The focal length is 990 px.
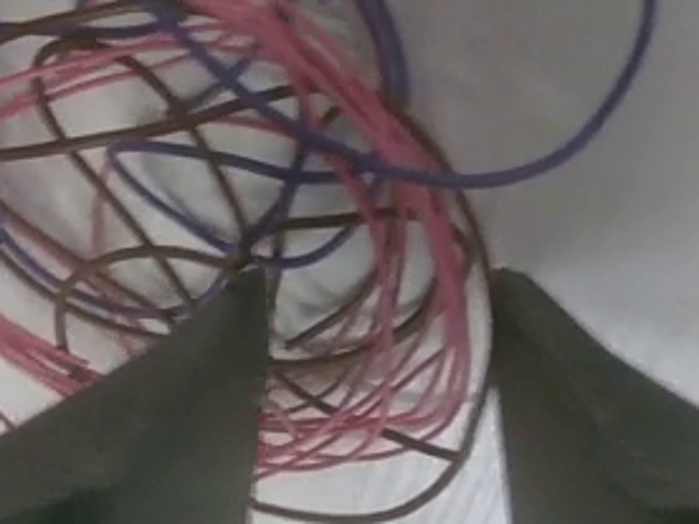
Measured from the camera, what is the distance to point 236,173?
0.544 feet

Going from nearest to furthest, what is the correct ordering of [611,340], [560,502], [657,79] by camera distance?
[560,502] → [657,79] → [611,340]

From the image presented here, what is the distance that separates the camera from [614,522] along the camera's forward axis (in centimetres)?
7.1

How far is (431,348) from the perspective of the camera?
0.555 ft

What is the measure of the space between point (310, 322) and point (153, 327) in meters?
0.03

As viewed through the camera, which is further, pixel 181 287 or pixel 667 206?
pixel 181 287

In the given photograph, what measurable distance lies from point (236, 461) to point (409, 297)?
0.190 ft

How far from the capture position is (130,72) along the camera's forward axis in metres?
0.16

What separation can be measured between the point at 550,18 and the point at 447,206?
0.03 meters

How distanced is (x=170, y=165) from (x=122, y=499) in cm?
10.5

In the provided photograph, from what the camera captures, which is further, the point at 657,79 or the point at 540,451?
the point at 657,79

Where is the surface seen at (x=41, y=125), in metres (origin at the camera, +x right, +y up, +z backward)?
(-0.053, 0.024, -0.171)

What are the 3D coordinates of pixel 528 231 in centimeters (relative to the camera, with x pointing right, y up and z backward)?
(2.9, 0.5, -15.7)

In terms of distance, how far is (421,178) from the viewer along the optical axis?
148 millimetres

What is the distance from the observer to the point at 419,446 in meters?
0.18

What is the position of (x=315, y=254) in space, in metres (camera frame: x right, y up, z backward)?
(-0.006, 0.002, -0.168)

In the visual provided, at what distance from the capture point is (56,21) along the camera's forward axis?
0.504 ft

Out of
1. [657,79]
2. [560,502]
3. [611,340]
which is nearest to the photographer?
[560,502]

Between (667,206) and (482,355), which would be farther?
(482,355)

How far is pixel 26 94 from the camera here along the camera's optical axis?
0.545ft

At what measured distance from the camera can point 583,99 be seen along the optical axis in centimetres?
14.4

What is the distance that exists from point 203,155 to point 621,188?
0.222 feet

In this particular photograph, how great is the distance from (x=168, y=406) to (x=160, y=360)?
0.56 inches
